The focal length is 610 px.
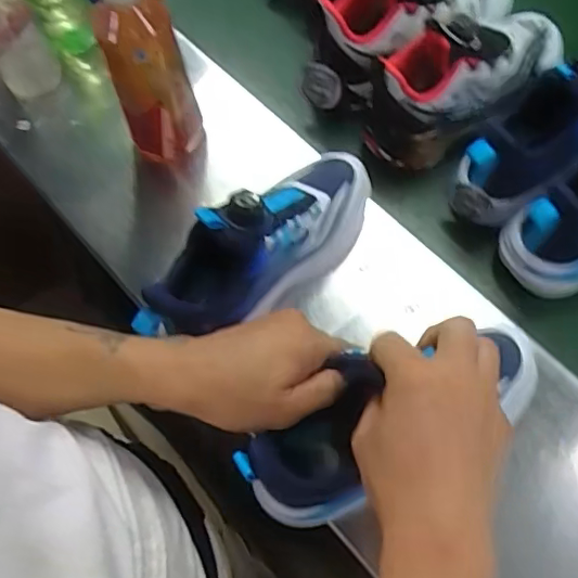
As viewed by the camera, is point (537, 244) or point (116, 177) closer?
point (537, 244)

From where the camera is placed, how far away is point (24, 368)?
40.7cm

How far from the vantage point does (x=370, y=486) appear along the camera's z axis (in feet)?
1.067

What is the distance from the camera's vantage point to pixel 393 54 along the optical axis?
61.3 cm

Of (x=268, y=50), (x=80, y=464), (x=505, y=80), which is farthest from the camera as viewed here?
(x=268, y=50)

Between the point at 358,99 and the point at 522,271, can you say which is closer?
the point at 522,271

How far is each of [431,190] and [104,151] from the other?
35.5 centimetres

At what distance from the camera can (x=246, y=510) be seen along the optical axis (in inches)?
23.68

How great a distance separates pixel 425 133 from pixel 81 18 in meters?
0.394

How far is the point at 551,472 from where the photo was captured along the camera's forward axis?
0.483 meters

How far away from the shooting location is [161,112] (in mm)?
591

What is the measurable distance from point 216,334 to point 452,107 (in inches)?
13.51

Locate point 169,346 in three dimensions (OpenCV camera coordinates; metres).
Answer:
(-0.081, 0.040, 0.421)

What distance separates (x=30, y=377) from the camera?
0.407 metres

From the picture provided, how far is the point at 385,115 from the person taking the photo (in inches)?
23.62

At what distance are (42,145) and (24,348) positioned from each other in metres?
0.324

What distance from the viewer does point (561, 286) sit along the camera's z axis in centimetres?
56.4

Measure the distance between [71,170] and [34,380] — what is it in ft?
1.010

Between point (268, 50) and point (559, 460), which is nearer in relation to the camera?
point (559, 460)

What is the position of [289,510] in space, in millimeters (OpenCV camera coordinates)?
(0, 162, 443)

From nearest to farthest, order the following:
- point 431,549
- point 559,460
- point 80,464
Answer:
point 431,549 → point 80,464 → point 559,460

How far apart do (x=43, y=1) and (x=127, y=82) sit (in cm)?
18.3

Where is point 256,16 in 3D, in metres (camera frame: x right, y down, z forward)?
(-0.041, -0.344, 0.802)
